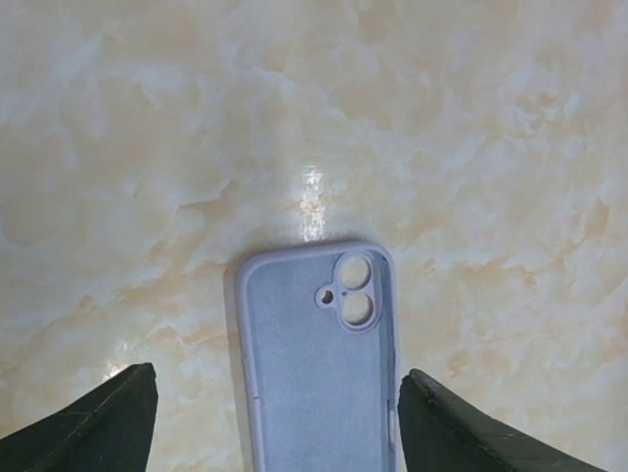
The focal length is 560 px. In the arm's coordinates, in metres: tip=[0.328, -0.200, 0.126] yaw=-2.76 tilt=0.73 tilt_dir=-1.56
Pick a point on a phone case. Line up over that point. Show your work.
Phone case: pixel (317, 350)
Spot straight below the gripper: (197, 307)
Offset right in the image ≈ 0.059 m
Offset up in the image ≈ -0.025 m
Image right, in the arm's axes = (cos(yaw), sin(yaw)) = (cos(-2.76), sin(-2.76)) = (-0.928, -0.372)
Image up, in the arm's axes = (-sin(yaw), cos(yaw)) = (0.372, -0.928)
Move = offset right × image right + offset up × image up = 0.059 × (-0.928, -0.372) + (-0.025) × (0.372, -0.928) = (-0.064, 0.001) m
Target = tip + move = (0.328, -0.200) + (-0.064, 0.001) = (0.264, -0.199) m
Distance to move = √((-0.064)² + 0.001²) = 0.064 m
Lined up before the move (within 0.02 m)? 0.064 ≥ 0.02, so no
